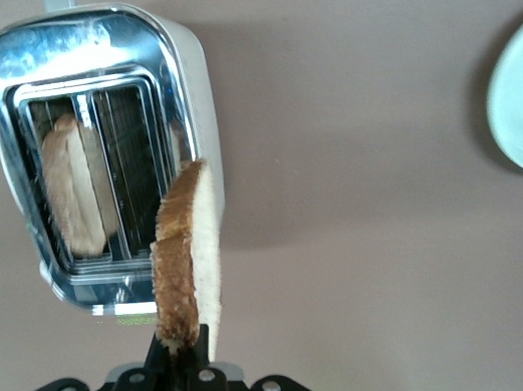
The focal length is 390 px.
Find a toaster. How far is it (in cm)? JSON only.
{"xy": [99, 95], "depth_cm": 27.7}
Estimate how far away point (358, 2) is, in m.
0.400
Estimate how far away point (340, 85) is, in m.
0.431
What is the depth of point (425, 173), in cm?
45.6
